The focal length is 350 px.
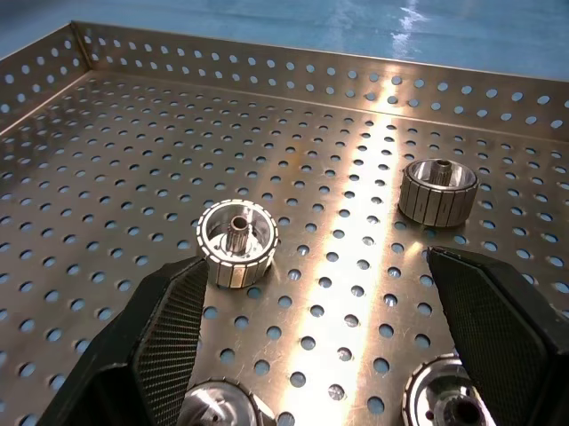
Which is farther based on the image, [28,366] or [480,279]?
[28,366]

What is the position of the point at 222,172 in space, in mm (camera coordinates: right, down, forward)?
(-38, -29, 221)

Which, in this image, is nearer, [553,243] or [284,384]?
[284,384]

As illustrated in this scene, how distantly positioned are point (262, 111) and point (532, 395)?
24.1 cm

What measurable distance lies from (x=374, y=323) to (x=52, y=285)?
15.5 cm

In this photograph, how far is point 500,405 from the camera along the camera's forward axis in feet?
0.23

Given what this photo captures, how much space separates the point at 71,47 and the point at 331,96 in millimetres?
228

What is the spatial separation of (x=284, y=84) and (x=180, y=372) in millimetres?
239

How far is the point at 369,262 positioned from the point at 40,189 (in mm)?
202

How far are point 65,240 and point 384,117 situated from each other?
223 mm

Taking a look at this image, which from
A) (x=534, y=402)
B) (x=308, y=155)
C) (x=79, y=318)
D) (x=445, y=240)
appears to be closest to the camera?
(x=534, y=402)

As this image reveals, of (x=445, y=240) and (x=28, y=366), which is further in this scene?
(x=445, y=240)

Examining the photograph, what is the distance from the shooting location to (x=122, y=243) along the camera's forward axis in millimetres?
187

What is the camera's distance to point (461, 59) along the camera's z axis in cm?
31.9

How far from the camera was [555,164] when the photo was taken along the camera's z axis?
216 millimetres

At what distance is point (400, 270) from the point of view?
17.2cm

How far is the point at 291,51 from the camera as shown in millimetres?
259

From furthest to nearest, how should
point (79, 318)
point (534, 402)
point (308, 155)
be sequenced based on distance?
point (308, 155), point (79, 318), point (534, 402)

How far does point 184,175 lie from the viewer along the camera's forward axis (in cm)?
22.1

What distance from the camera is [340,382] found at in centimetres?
13.8

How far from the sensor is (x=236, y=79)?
11.11 inches

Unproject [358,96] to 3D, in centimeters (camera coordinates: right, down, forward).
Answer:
(5.7, -9.1, 25.9)

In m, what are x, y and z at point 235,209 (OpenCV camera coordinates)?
(-0.023, -0.004, 0.168)
